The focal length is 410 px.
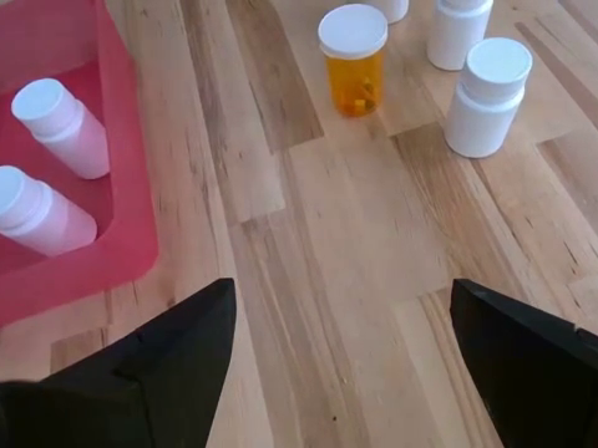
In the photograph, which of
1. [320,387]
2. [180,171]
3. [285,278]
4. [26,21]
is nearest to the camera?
[320,387]

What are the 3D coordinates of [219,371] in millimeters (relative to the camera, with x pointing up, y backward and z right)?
(-34, -92, -18)

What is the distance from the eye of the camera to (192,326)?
0.250 feet

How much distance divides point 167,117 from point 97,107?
0.071 m

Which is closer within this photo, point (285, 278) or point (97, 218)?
point (285, 278)

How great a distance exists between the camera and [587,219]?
0.804ft

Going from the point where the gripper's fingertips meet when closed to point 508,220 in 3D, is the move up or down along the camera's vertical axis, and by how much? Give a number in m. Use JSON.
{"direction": "up", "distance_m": 0.021}

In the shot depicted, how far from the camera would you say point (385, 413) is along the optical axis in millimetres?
218

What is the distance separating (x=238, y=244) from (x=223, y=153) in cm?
8.0

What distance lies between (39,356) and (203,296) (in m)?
0.241

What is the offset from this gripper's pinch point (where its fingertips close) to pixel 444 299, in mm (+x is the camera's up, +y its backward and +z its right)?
(-26, -131, 73)

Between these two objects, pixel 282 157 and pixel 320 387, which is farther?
pixel 282 157

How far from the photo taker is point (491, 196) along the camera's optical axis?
0.863ft

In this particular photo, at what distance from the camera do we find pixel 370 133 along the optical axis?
30.1cm

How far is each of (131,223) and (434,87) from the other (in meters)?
0.241

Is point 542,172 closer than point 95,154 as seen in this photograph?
Yes

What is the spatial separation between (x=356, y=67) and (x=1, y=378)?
0.308 metres

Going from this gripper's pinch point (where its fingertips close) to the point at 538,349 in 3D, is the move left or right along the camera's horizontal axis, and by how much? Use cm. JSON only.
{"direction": "right", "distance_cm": 2.9}

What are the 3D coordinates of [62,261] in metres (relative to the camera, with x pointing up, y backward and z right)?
(-0.022, -0.238, -0.138)

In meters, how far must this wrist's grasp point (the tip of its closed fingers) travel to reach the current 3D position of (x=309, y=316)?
0.145

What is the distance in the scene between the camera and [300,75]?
338mm

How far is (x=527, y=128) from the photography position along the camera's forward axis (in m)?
0.280

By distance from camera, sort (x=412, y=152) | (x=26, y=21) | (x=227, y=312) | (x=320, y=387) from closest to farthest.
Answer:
(x=227, y=312)
(x=320, y=387)
(x=412, y=152)
(x=26, y=21)

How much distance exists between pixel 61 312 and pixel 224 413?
0.450 feet

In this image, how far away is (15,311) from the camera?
0.271 meters

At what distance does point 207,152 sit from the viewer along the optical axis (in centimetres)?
31.9

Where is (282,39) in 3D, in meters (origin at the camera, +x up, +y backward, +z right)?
(0.166, -0.362, -0.015)
